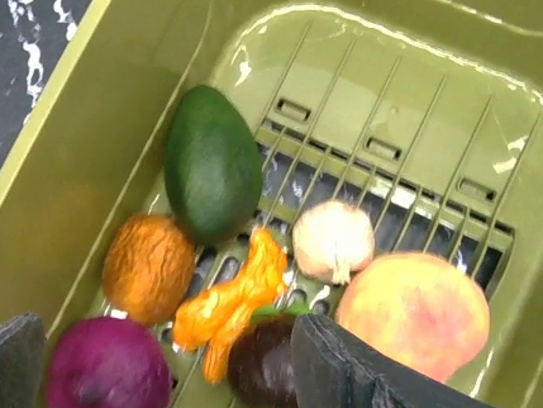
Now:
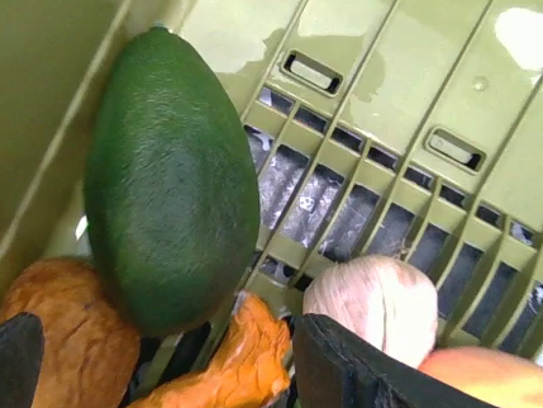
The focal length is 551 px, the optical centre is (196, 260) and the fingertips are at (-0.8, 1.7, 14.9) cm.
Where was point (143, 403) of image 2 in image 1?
[197, 297]
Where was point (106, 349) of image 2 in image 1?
[176, 255]
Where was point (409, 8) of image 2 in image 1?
[345, 75]
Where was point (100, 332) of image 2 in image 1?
[173, 245]
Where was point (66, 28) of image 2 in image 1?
[159, 80]
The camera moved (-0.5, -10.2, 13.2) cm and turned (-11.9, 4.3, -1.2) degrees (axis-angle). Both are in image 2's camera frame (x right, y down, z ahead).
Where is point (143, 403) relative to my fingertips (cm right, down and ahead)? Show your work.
In image 1: (197, 297)
Lens distortion: small
With the camera's turn undone = (197, 297) rotated by (11.9, -4.3, 1.2) degrees = (156, 181)
Shift in y = 181 − 403 = -222 px
Pixels from centre = 181 − 260 = -79 px
Depth = (focal length × move down − pixels from centre × move ahead) ÷ shift = (551 × (-10.2) − (-79) × 13.2) ÷ (-222) = (-5620.2 − (-1042.8)) ÷ (-222) = -4577.4 ÷ (-222) = 20.6 cm
Right of the camera = (x − centre x) × depth ÷ focal length = (143 − 196) × 20.6 ÷ 551 = -2.0 cm
Down from the camera = (y − centre y) × depth ÷ focal length = (403 − 260) × 20.6 ÷ 551 = 5.3 cm
Offset = (right, down, depth) − fingertips = (-2.0, 5.3, 20.6) − (-0.8, 1.7, 14.9) = (-1.2, 3.6, 5.7) cm
Would the fingertips close on that exact spot? no
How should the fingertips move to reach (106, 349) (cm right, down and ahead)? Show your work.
In image 1: (176, 255)
Lens distortion: small
With the camera's turn undone = (176, 255) rotated by (11.9, -4.3, 1.2) degrees = (135, 137)
Shift in y = 137 − 349 = -212 px
Pixels from centre = 137 − 260 = -123 px
Depth = (focal length × move down − pixels from centre × move ahead) ÷ shift = (551 × (-10.2) − (-123) × 13.2) ÷ (-212) = (-5620.2 − (-1623.6)) ÷ (-212) = -3996.6 ÷ (-212) = 18.9 cm
Right of the camera = (x − centre x) × depth ÷ focal length = (106 − 196) × 18.9 ÷ 551 = -3.1 cm
Down from the camera = (y − centre y) × depth ÷ focal length = (349 − 260) × 18.9 ÷ 551 = 3.1 cm
Offset = (right, down, depth) − fingertips = (-3.1, 3.1, 18.9) − (-0.8, 1.7, 14.9) = (-2.3, 1.4, 4.0) cm
Would the fingertips close on that exact spot? no
